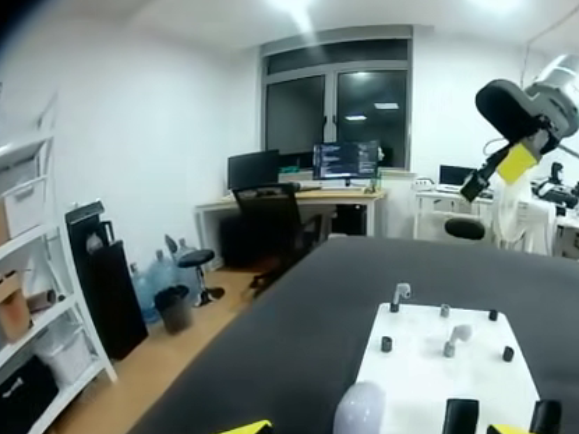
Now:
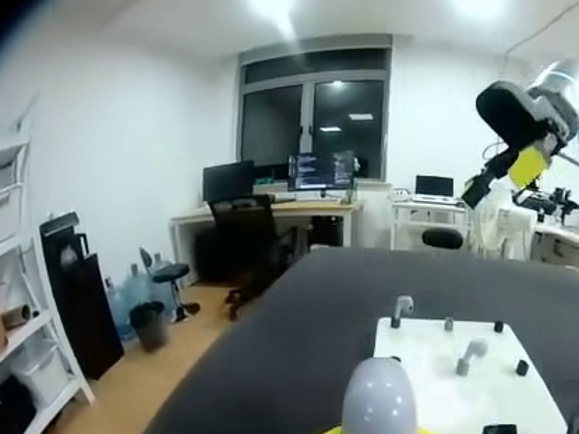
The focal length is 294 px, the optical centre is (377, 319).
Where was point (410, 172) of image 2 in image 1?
[435, 162]
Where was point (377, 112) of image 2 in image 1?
[401, 101]
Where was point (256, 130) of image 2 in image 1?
[281, 119]
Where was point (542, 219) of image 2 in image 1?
[563, 213]
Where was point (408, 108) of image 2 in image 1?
[431, 98]
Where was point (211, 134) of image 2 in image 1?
[234, 124]
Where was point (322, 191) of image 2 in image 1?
[347, 180]
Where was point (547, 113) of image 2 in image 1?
[542, 110]
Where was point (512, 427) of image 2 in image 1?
[474, 402]
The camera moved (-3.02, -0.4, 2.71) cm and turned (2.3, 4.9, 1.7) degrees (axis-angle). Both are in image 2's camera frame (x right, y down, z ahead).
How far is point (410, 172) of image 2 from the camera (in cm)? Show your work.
Same point in image 1: (435, 162)
Lens distortion: too large to triangulate
Depth ≈ 251.5 cm
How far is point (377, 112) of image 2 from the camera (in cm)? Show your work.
Same point in image 1: (401, 101)
Lens distortion: too large to triangulate
Depth ≈ 235.0 cm
